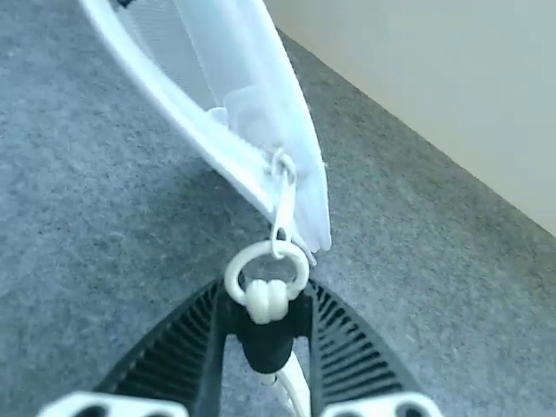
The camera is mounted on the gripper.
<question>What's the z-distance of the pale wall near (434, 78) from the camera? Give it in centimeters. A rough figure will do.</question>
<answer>45 cm</answer>
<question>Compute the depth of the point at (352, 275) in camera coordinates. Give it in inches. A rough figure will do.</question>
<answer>11 in</answer>
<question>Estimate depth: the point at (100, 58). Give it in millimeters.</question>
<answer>359 mm</answer>
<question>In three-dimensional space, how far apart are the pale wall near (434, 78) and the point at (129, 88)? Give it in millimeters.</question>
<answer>326 mm</answer>
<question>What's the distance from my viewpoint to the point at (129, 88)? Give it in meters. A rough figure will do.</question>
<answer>0.34 m</answer>
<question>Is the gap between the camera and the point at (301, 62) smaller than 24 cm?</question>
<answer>no</answer>
